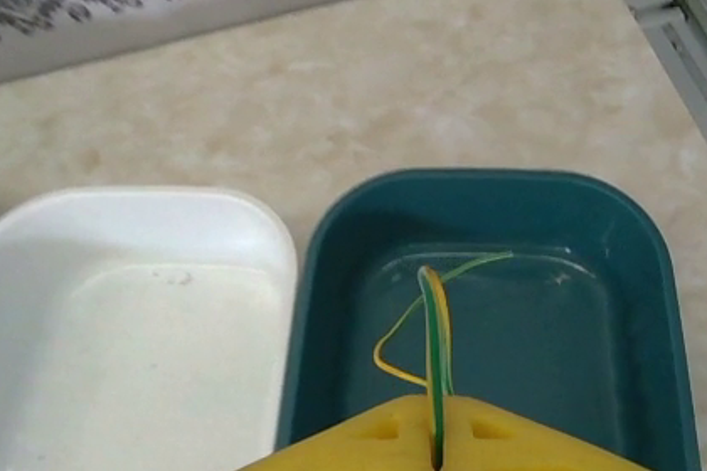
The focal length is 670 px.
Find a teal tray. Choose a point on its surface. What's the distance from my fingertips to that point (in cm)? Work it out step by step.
Where the fingertips would meet: at (430, 432), depth ≈ 9.3 cm
Teal tray: at (566, 327), depth ≈ 34.2 cm
Forward = object depth − fingertip depth = 34.2 − 9.3 = 24.9 cm
Right of the fingertips ≈ 7.2 cm
Down from the fingertips ≈ 4.0 cm
Straight-line distance = √(forward² + right² + down²) = √(24.9² + 7.2² + 4.0²) = 26.2 cm
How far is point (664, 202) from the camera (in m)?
0.380
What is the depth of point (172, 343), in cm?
35.1
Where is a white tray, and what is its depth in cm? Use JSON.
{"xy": [98, 375], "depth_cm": 34.4}
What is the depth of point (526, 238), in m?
0.355
